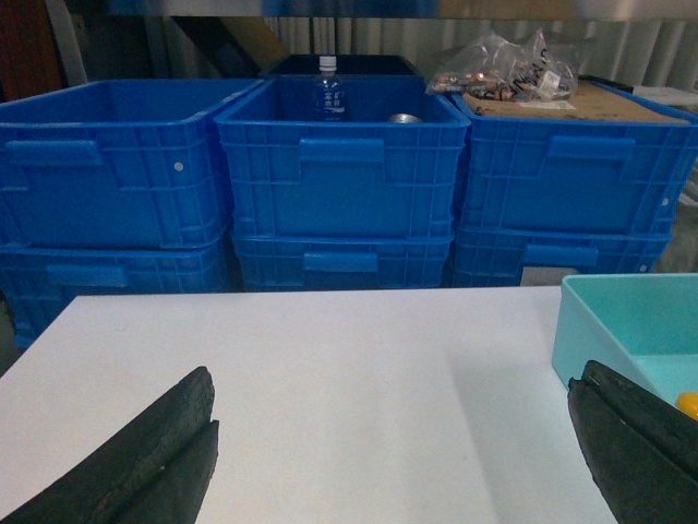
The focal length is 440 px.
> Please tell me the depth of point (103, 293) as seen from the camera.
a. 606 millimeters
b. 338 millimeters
a
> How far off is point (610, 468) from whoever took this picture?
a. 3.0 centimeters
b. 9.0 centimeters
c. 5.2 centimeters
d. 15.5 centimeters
b
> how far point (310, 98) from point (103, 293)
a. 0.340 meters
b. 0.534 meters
b
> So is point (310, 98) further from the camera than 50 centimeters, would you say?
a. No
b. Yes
b
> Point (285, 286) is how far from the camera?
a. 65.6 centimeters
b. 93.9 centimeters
a
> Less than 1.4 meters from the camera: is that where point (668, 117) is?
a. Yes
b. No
a
